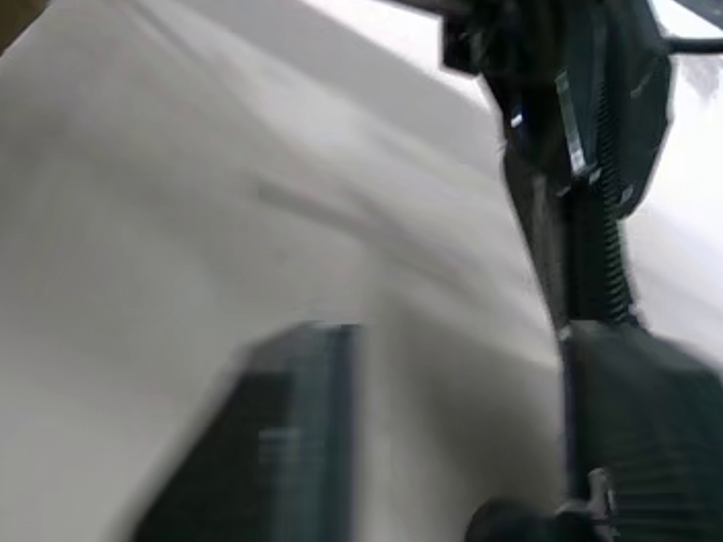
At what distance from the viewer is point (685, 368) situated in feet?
0.254

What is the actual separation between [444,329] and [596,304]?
0.395 feet

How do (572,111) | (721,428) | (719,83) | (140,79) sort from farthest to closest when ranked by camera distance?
(719,83) > (140,79) > (572,111) > (721,428)

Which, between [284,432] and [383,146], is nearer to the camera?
[284,432]

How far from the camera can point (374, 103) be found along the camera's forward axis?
0.317 m

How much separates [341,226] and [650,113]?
0.129 metres

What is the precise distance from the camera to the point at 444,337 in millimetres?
236

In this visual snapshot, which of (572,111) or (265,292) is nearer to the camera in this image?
(572,111)

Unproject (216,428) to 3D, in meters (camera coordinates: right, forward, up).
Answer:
(-0.013, 0.073, -0.014)

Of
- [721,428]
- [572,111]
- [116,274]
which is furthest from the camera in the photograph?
[116,274]

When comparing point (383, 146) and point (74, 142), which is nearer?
point (74, 142)

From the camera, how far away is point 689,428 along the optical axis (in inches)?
2.76

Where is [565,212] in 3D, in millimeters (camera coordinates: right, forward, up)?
(33, 129, 9)

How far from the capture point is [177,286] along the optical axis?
0.202m

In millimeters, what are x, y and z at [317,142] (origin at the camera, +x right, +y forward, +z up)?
(-15, 280, 44)

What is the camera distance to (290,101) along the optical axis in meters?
0.290

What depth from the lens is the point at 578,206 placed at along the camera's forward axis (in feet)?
0.422

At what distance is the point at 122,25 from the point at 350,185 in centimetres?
9.5

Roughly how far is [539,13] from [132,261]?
0.114 m

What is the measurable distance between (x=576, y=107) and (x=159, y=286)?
4.39 inches

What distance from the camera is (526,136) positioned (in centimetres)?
13.8

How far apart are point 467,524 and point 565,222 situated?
0.293 ft

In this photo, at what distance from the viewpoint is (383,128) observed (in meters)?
0.307
